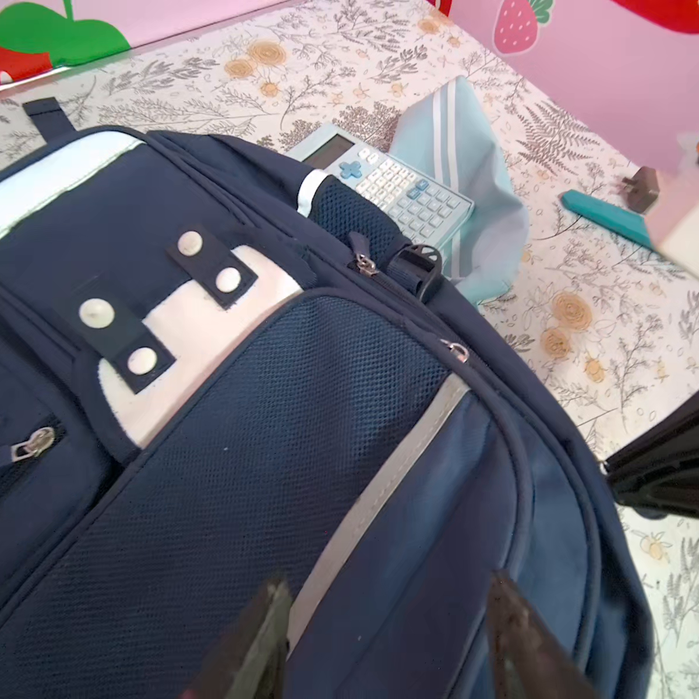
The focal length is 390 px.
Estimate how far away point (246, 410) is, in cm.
19.0
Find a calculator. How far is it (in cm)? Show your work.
Pixel: (427, 209)
Opposite edges: (301, 142), (457, 229)
Apparent size = √((457 - 301)² + (229 - 142)²) = 179 px
Actual size ≈ 16.2 cm
Depth = focal length · actual size / apparent size = 390 · 16.2 / 179 = 35.3 cm
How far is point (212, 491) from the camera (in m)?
0.177
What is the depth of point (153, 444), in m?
0.182
